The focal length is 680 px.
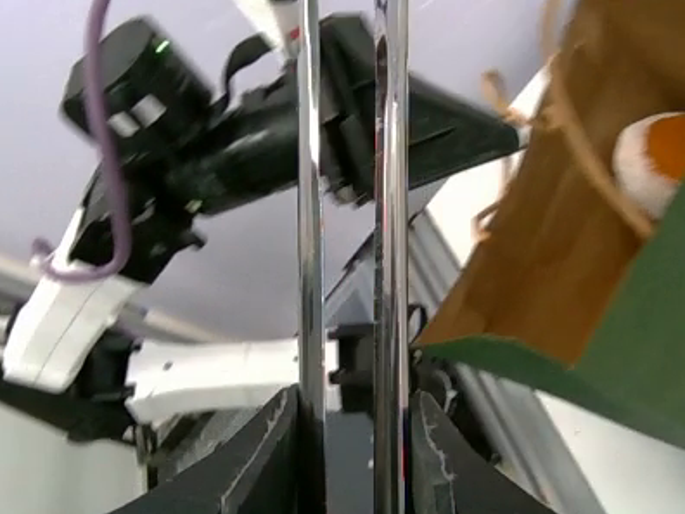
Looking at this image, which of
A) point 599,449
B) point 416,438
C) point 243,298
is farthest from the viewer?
point 243,298

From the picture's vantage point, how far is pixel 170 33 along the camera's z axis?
0.723 metres

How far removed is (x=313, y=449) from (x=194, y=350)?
20.91 inches

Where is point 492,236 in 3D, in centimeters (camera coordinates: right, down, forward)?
(7.9, -1.1, 35.5)

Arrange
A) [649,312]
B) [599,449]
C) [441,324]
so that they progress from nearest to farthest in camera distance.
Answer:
[649,312] → [441,324] → [599,449]

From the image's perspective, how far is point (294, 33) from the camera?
1.239 ft

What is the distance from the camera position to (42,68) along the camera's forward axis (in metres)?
0.720

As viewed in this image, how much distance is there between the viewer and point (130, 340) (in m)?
0.649

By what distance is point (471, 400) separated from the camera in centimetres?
68.4

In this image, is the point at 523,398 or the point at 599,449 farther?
the point at 523,398

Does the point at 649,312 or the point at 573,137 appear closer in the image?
the point at 649,312

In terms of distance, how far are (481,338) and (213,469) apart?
0.239 meters

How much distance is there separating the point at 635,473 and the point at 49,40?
0.675m

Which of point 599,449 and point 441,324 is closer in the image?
point 441,324

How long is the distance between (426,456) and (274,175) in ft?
1.054

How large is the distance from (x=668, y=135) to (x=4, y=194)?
2.274ft

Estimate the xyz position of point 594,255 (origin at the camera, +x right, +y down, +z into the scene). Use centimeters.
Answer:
(14.7, -0.1, 38.9)

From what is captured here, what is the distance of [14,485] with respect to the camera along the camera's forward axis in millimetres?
2676

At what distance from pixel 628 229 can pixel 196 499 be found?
0.365m

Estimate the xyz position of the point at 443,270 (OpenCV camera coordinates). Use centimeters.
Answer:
(12.3, 1.8, 81.5)

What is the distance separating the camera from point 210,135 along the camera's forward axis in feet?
1.344

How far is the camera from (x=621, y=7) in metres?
0.349

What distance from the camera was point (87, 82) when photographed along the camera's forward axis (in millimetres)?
375
